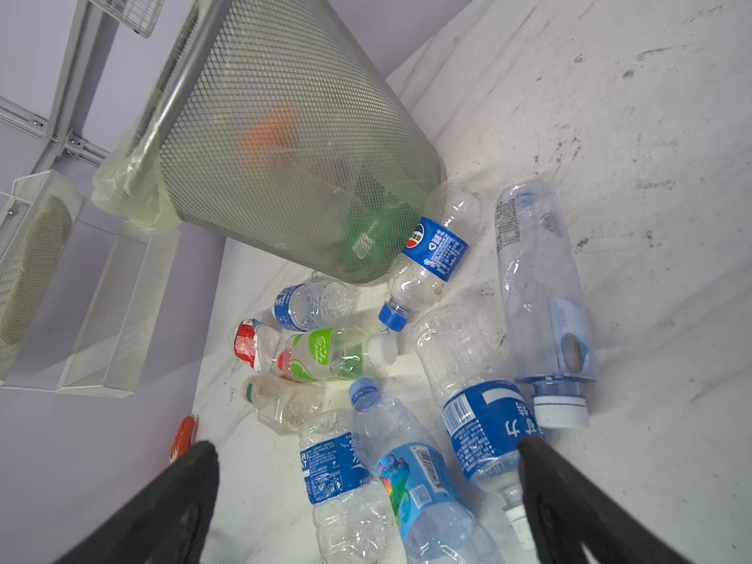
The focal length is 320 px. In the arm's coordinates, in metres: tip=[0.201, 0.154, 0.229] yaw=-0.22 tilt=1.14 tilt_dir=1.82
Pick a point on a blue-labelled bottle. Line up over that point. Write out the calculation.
Blue-labelled bottle: at (486, 414)
Spot straight below the gripper: (570, 448)
Offset right in the image: about -0.031 m
Offset up in the image: about 0.021 m
Image right, in the arm's axes = (cos(yaw), sin(yaw)) = (cos(-0.22), sin(-0.22)) = (0.976, -0.218)
Image up, in the arm's axes = (-sin(yaw), cos(yaw)) = (0.218, 0.976)
Move = offset right * image right + offset up * image up = -0.031 * (0.976, -0.218) + 0.021 * (0.218, 0.976) = (-0.026, 0.027) m
Target = tip + move = (0.201, 0.154) + (-0.026, 0.027) = (0.175, 0.181) m
Distance to move = sqrt((-0.026)^2 + 0.027^2) = 0.037 m
Lined up before moving (within 0.02 m)? 0.037 >= 0.02, so no
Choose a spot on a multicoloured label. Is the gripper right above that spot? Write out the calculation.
Multicoloured label: at (411, 471)
Spot straight below the gripper: (570, 448)
Offset right in the image: about -0.089 m
Offset up in the image: about -0.013 m
Image right, in the arm's axes = (cos(yaw), sin(yaw)) = (cos(-0.22), sin(-0.22)) = (0.976, -0.218)
Image up, in the arm's axes = (-sin(yaw), cos(yaw)) = (0.218, 0.976)
Move = offset right * image right + offset up * image up = -0.089 * (0.976, -0.218) + (-0.013) * (0.218, 0.976) = (-0.090, 0.007) m
Target = tip + move = (0.201, 0.154) + (-0.090, 0.007) = (0.111, 0.161) m
Distance to move = sqrt((-0.090)^2 + 0.007^2) = 0.090 m
Lined up (within 0.02 m)? 0.090 >= 0.02, so no
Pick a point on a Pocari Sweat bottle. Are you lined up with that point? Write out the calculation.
Pocari Sweat bottle: at (555, 365)
Spot straight below the gripper: (570, 448)
Offset right in the image: about 0.016 m (as if seen from straight overhead; perspective puts the point's pixel left of the landing spot)
Offset up in the image: about 0.047 m
Image right, in the arm's axes = (cos(yaw), sin(yaw)) = (cos(-0.22), sin(-0.22)) = (0.976, -0.218)
Image up, in the arm's axes = (-sin(yaw), cos(yaw)) = (0.218, 0.976)
Move = offset right * image right + offset up * image up = 0.016 * (0.976, -0.218) + 0.047 * (0.218, 0.976) = (0.026, 0.042) m
Target = tip + move = (0.201, 0.154) + (0.026, 0.042) = (0.227, 0.196) m
Distance to move = sqrt(0.026^2 + 0.042^2) = 0.049 m
Lined up (within 0.02 m)? 0.049 >= 0.02, so no
